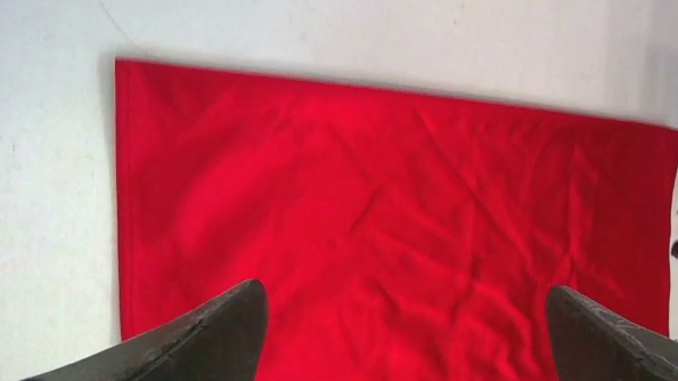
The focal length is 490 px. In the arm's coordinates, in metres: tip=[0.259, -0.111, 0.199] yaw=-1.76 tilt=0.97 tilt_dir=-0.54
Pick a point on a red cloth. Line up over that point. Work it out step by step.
Red cloth: pixel (407, 207)
Going straight down, the gripper lands at: (278, 268)
Offset right in the image ~ 0.094 m
Offset up in the image ~ 0.042 m
Image right, in the arm's axes = (cos(yaw), sin(yaw)) = (cos(-1.76), sin(-1.76)) = (-0.188, -0.982)
Image up, in the arm's axes = (-sin(yaw), cos(yaw)) = (0.982, -0.188)
Move = offset right * image right + offset up * image up = 0.094 * (-0.188, -0.982) + 0.042 * (0.982, -0.188) = (0.024, -0.100) m
Target = tip + move = (0.259, -0.111) + (0.024, -0.100) = (0.283, -0.211) m
Distance to move = sqrt(0.024**2 + (-0.100)**2) = 0.103 m
Already lined up (within 0.02 m)? 0.103 >= 0.02, so no
